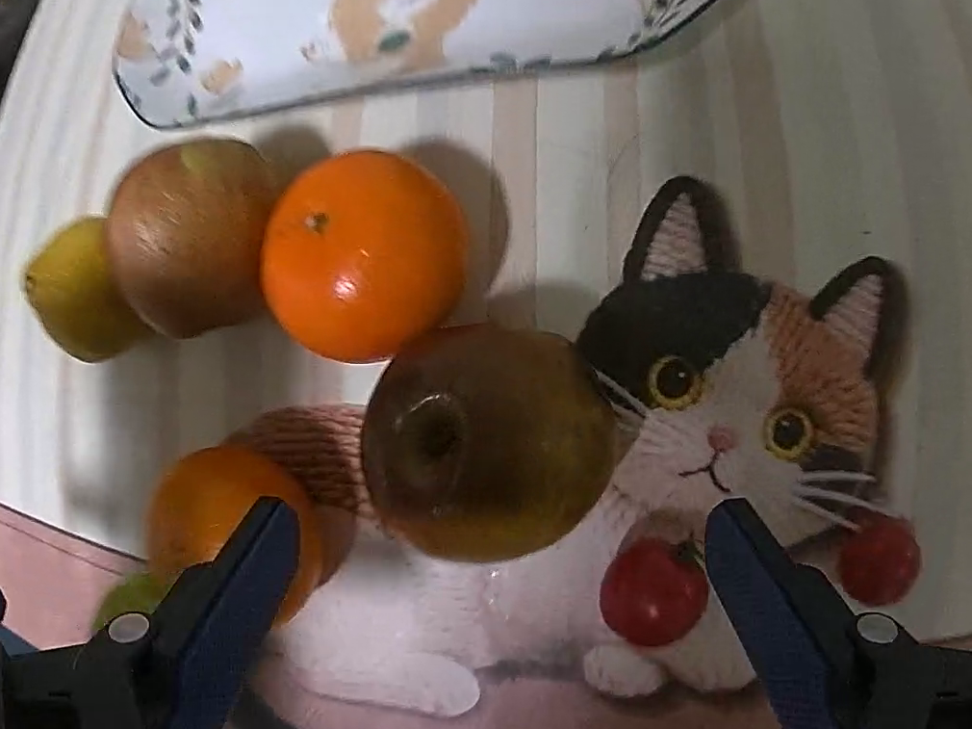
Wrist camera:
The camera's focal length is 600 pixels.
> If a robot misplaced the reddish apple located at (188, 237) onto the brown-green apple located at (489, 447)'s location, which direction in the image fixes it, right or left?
Left
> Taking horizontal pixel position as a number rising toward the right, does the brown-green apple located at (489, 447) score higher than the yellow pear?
Yes
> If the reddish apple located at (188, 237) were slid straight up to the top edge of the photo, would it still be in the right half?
No
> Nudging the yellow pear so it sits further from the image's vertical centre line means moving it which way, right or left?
Left
